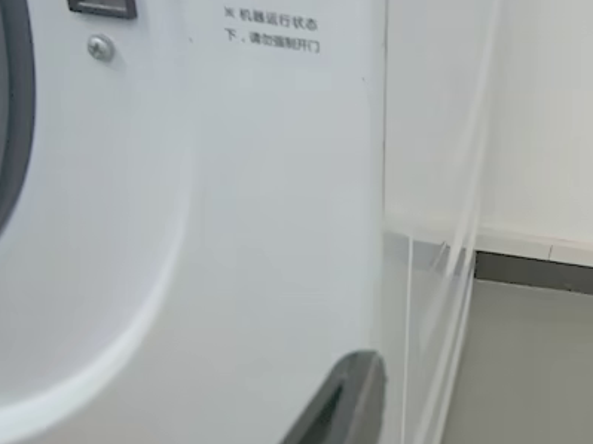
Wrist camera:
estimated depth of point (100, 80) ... 0.306 m.
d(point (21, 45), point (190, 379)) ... 0.142 m.
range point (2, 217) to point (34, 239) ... 0.015 m.
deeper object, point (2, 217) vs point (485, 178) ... Point (485, 178).
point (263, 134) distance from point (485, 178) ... 0.682 m.
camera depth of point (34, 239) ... 0.358 m.
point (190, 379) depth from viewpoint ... 0.342 m.
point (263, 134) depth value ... 0.270 m.
